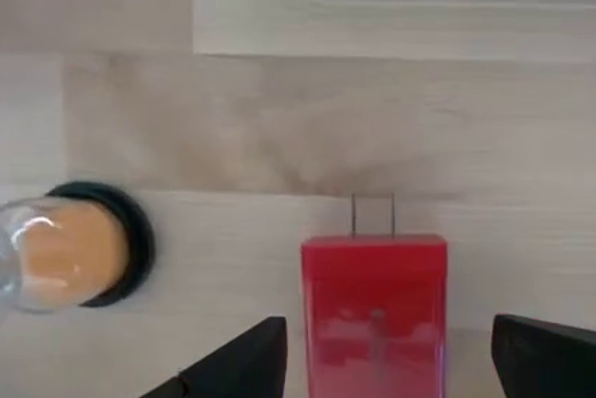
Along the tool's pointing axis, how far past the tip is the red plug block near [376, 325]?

3.2 centimeters.

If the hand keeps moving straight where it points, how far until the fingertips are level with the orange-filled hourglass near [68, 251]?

3.9 centimeters.

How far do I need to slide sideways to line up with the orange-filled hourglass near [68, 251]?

Left 9.8 centimeters.

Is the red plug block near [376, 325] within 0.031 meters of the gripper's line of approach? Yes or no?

Yes.

